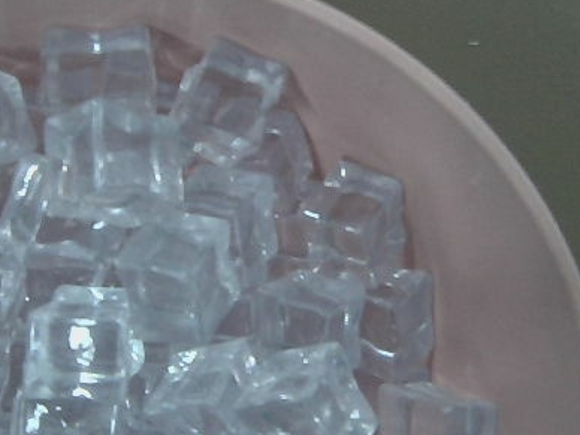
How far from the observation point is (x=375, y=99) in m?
0.149

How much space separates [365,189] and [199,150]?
4.3cm

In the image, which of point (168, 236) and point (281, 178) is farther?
point (281, 178)

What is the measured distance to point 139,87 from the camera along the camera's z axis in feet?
0.510

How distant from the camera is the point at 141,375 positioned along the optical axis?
163mm

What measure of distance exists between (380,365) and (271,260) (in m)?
0.039

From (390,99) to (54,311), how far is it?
0.090m

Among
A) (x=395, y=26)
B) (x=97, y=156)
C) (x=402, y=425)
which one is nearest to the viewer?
(x=97, y=156)

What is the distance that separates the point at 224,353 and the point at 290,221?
0.119 ft

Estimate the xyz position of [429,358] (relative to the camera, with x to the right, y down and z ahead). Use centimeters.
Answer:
(3.7, 3.7, 18.9)

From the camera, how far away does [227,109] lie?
16.3 centimetres

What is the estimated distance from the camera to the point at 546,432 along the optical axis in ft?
0.515

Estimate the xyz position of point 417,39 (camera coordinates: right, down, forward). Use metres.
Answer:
(0.043, -0.060, 0.231)

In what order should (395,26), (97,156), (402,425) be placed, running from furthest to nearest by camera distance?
1. (395,26)
2. (402,425)
3. (97,156)

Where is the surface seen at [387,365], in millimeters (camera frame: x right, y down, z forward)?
(25, 38, 180)

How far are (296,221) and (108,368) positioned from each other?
57 millimetres

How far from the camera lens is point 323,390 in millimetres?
160

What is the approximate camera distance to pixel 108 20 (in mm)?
149

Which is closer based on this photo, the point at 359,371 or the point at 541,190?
the point at 359,371

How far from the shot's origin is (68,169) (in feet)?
0.485

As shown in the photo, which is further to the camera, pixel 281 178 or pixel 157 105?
pixel 281 178

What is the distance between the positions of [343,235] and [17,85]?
0.085 m

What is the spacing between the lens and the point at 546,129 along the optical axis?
0.786 feet
